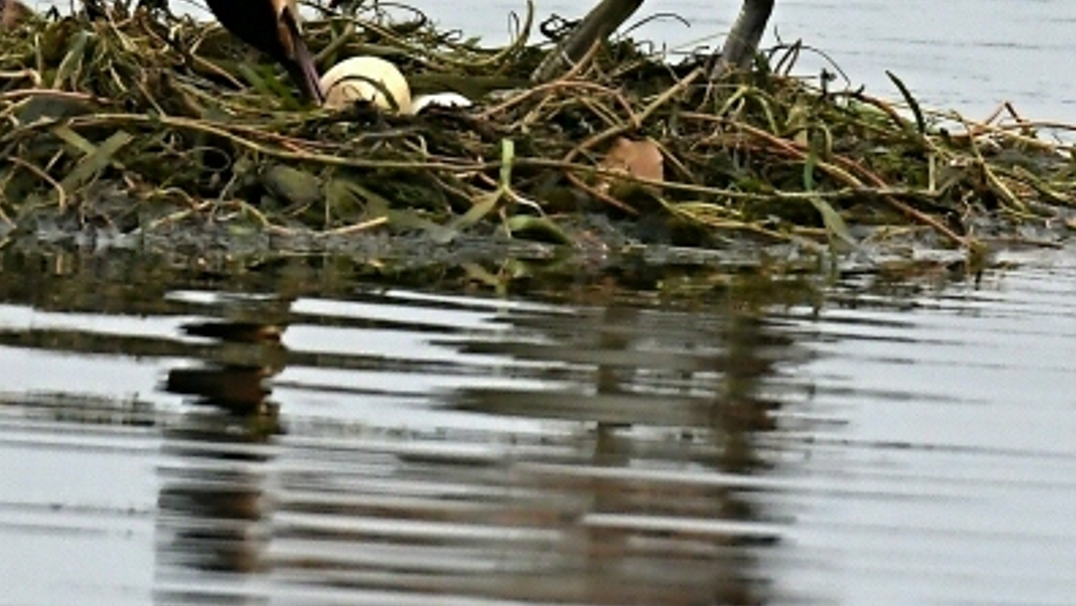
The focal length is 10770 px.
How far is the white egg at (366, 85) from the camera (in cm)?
2003.9
